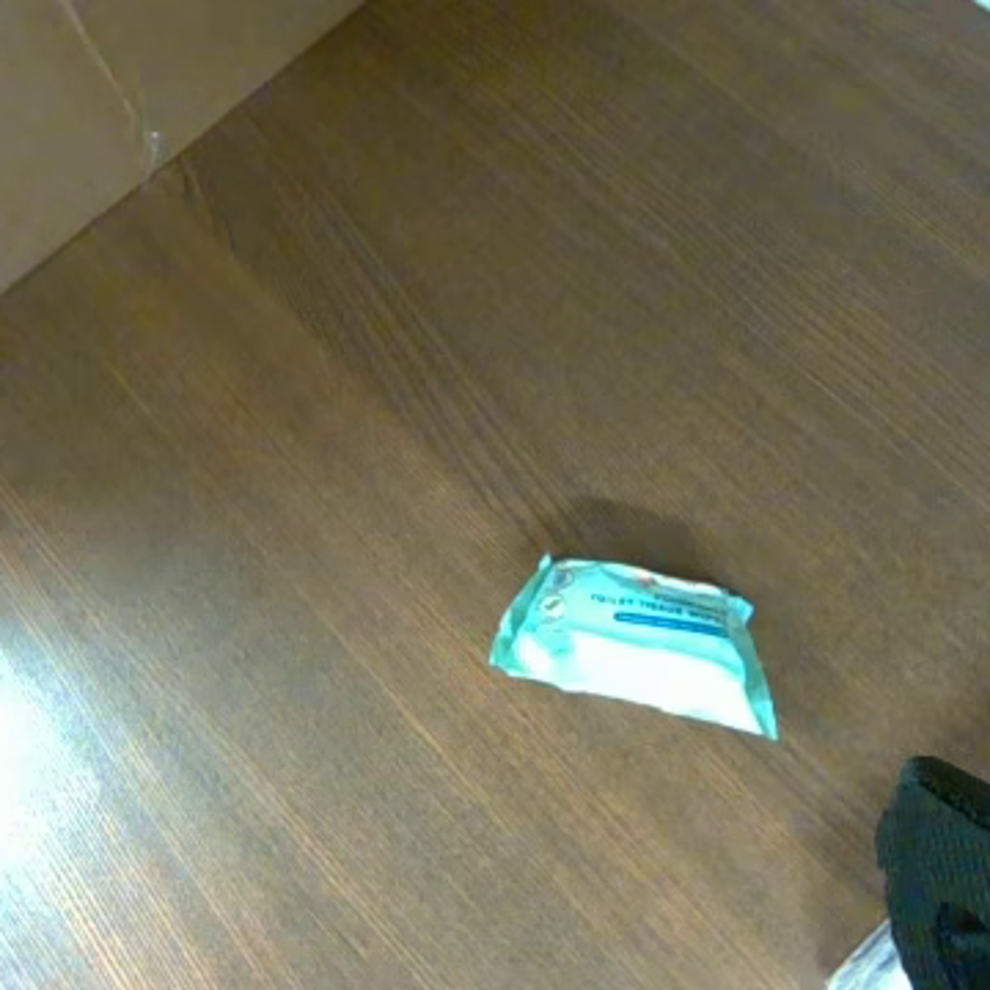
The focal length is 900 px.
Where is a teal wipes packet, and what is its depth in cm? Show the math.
Location: (628, 633)
Endpoints: (510, 608), (759, 665)
Size in pixels = √((759 - 510)² + (665 - 608)²) = 255 px
Real size ≈ 11.2 cm
Distance = focal length × real size / size in pixels = 900 × 11.2 / 255 = 39.5 cm
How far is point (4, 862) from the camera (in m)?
0.085
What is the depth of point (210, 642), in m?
0.457
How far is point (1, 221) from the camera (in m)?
0.492
